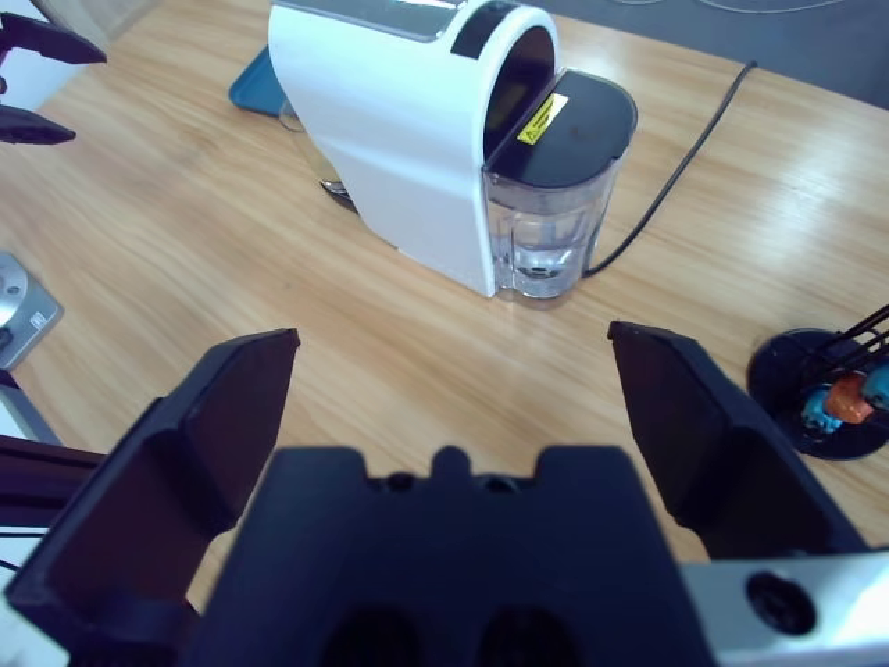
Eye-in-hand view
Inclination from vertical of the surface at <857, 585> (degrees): 59
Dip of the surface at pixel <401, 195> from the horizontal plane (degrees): 90
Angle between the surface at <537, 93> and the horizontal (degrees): 4
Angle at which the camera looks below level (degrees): 64
